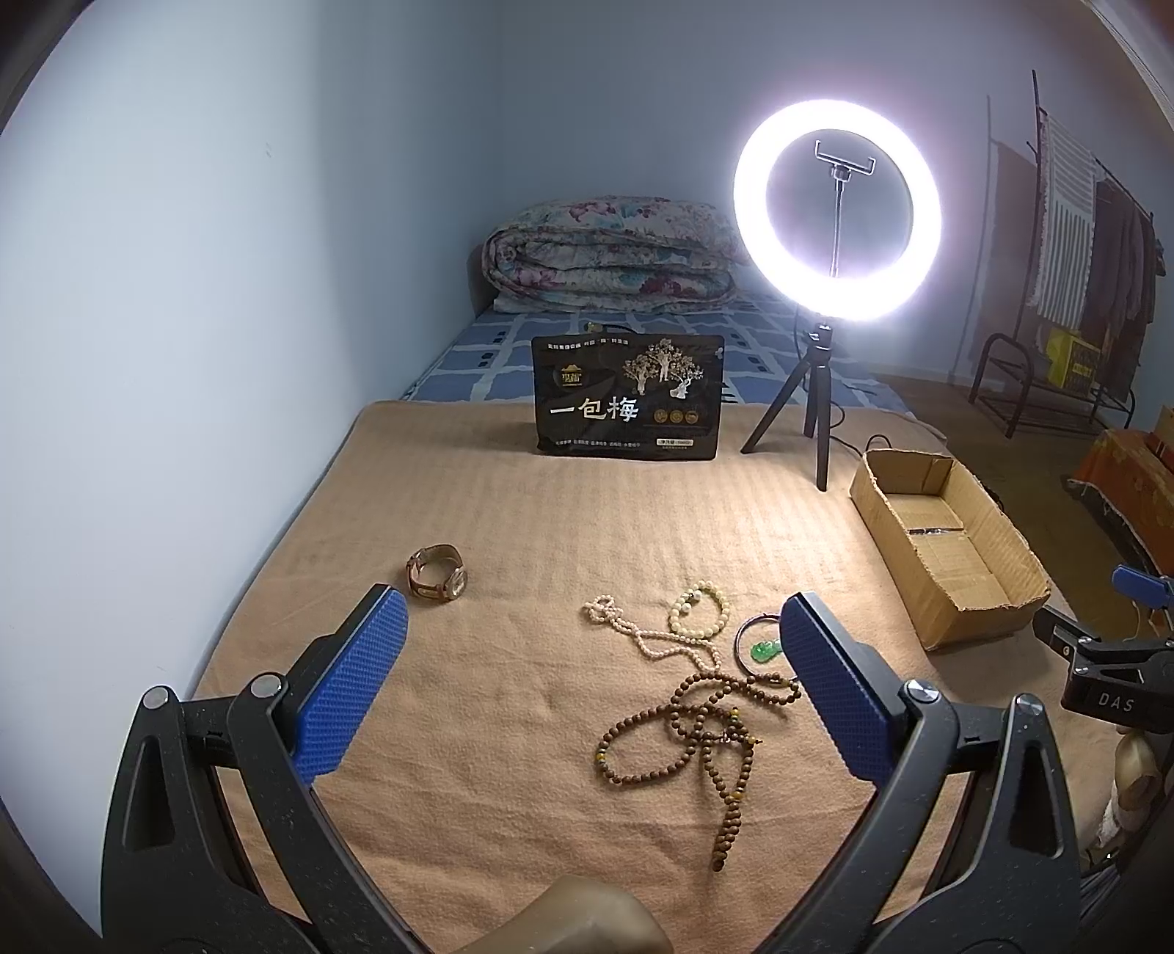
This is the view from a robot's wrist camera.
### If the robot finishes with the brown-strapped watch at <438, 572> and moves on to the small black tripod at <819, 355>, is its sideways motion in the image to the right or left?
right

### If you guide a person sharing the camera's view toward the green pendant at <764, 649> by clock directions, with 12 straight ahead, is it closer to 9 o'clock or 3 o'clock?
3 o'clock

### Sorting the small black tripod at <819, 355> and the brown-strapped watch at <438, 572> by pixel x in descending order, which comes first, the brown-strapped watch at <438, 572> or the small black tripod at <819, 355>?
the small black tripod

